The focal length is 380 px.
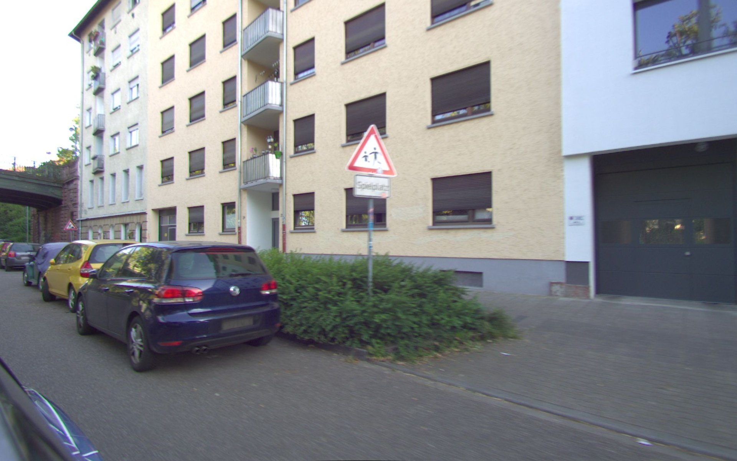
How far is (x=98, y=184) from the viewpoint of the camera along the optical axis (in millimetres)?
27746

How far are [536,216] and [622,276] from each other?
2.22 m

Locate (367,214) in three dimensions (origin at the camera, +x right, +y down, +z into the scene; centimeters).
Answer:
(17, -46, 1214)

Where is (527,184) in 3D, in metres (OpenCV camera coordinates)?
(3.82, -1.00, 8.89)

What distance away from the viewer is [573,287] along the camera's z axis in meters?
8.19

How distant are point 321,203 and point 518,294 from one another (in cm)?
699

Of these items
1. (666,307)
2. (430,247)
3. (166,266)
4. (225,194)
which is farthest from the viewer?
(225,194)

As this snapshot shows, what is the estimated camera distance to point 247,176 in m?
15.6

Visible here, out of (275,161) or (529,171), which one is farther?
(275,161)

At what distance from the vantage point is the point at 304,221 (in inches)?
592

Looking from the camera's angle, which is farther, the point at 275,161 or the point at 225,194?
the point at 225,194

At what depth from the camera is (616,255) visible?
8563mm

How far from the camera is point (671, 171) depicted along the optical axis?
7959 millimetres

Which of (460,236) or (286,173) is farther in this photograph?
(286,173)

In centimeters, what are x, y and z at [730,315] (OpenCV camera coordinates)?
(617, 140, 643)

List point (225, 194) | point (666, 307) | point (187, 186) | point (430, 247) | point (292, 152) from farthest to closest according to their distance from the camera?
1. point (187, 186)
2. point (225, 194)
3. point (292, 152)
4. point (430, 247)
5. point (666, 307)

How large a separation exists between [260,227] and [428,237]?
8.66 meters

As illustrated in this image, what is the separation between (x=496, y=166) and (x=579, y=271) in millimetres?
2961

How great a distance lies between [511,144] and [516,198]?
4.17 feet

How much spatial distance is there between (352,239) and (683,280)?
26.8 ft

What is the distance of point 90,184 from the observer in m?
29.1

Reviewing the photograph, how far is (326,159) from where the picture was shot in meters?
13.0

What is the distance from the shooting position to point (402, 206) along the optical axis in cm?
1105
